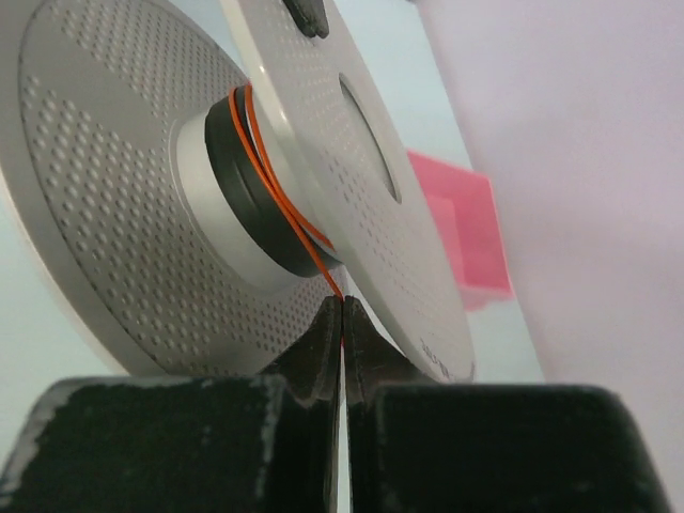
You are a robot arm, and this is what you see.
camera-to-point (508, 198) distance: 25 in.
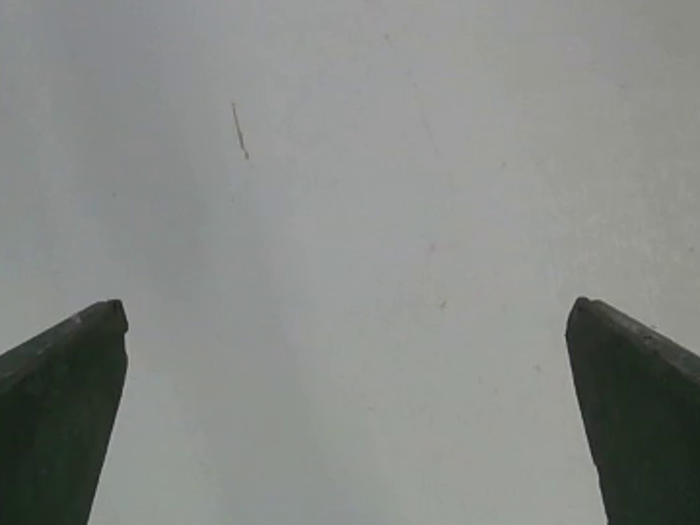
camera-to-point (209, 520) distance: 15 in.
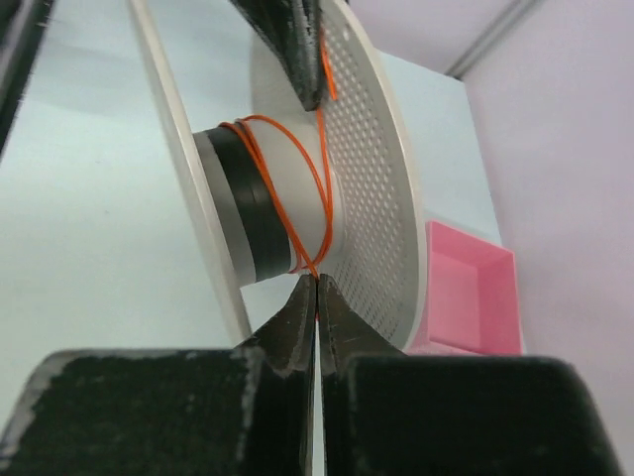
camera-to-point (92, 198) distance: 16 in.
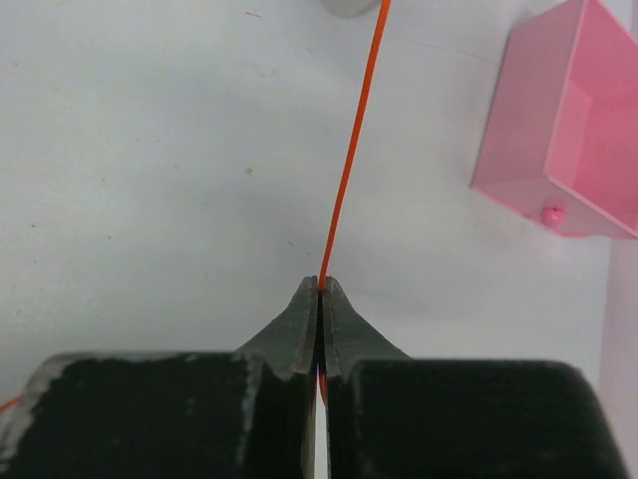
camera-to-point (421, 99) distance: 13 in.
